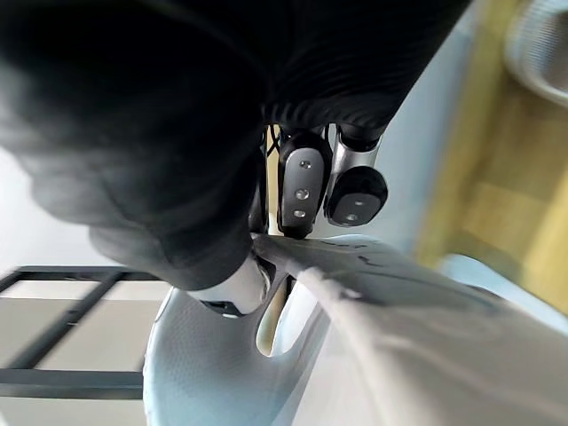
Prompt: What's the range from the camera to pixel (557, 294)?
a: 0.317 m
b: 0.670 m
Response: a

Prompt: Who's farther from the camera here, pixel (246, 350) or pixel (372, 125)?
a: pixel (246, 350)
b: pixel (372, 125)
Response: a

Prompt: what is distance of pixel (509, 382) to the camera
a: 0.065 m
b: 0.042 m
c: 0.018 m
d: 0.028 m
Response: a

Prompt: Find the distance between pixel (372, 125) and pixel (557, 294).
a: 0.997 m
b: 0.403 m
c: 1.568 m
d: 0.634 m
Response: b

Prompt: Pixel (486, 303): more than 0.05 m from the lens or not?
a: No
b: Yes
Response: b

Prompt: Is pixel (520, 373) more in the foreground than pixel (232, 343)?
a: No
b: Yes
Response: b

